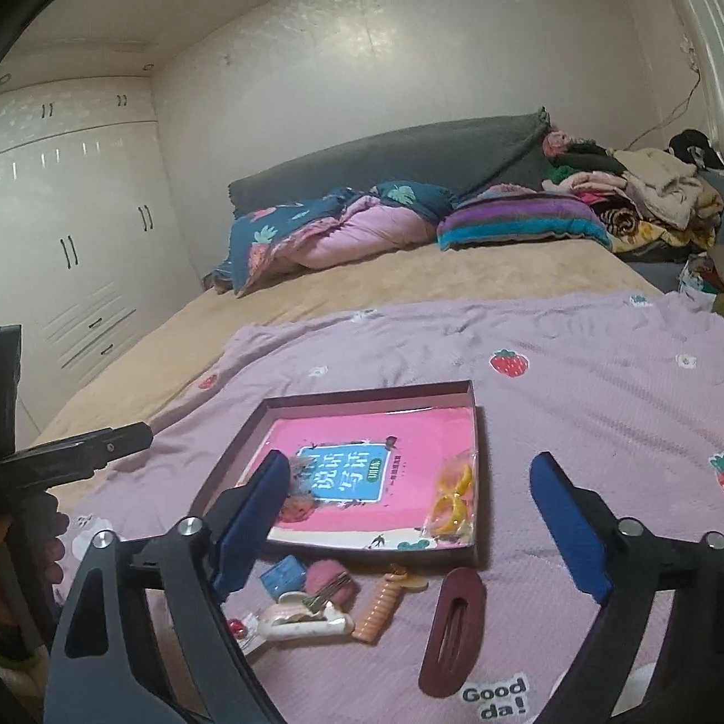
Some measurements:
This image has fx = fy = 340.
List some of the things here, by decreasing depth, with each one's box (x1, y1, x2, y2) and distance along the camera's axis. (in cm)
clothes pile: [543, 131, 724, 261]; 117.1 cm
yellow hair clip: [428, 463, 473, 536]; 29.0 cm
maroon hair clip: [418, 568, 486, 698]; 17.8 cm

